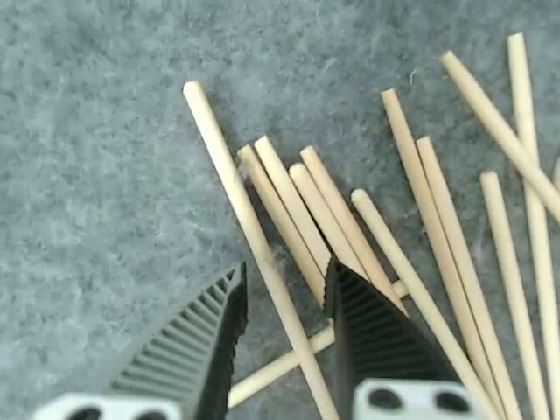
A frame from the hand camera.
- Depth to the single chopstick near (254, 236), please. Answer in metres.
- Looks like 0.128 metres.
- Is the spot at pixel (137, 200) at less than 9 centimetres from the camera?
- no
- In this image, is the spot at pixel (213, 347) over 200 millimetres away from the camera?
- no
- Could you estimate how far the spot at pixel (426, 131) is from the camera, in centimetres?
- 13.8 centimetres.
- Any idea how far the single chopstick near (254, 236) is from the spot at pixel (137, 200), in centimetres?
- I'd say 3.9 centimetres.
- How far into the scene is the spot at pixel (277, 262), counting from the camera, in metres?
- Somewhere near 0.138 metres.
